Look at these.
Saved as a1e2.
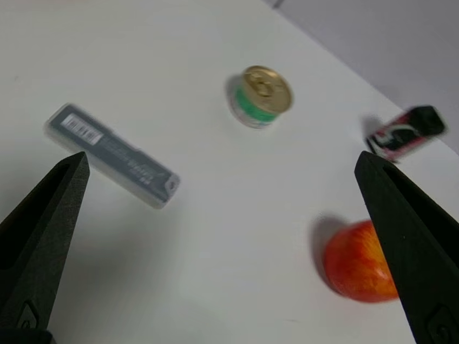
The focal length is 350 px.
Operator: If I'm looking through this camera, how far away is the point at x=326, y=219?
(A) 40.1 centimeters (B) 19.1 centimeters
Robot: (A)
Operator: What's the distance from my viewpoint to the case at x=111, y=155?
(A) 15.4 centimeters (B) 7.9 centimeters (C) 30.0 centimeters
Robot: (C)
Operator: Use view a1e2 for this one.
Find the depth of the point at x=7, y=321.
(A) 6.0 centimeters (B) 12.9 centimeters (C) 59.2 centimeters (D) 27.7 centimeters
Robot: (A)
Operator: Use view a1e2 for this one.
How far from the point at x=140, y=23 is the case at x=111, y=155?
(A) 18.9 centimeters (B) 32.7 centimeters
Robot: (A)
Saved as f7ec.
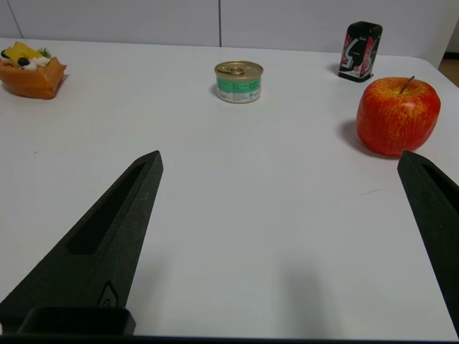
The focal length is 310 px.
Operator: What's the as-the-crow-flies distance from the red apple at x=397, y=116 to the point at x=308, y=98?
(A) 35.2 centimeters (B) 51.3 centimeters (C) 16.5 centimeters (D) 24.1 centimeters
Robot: (C)
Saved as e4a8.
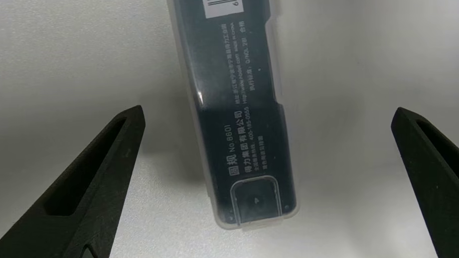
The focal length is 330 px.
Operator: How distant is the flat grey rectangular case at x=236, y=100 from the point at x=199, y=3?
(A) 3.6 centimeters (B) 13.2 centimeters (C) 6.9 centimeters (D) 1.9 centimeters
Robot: (A)
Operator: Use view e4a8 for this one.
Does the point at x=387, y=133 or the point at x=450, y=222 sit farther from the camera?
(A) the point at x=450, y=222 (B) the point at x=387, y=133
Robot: (B)
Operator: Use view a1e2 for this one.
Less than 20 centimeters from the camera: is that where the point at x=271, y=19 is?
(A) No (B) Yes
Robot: (A)
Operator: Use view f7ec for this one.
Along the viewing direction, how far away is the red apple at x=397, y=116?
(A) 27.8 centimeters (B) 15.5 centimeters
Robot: (A)
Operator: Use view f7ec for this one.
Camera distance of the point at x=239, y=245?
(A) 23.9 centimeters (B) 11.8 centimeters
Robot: (A)
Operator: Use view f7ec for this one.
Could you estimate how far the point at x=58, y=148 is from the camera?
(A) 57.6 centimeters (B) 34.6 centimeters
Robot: (B)
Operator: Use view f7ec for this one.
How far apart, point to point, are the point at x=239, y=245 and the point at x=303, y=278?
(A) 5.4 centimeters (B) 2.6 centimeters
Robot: (A)
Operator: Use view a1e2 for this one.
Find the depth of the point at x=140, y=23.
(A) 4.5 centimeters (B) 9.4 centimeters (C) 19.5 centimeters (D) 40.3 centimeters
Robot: (D)
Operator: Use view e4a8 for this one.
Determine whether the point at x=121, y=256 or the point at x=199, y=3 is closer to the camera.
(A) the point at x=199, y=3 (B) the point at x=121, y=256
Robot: (A)
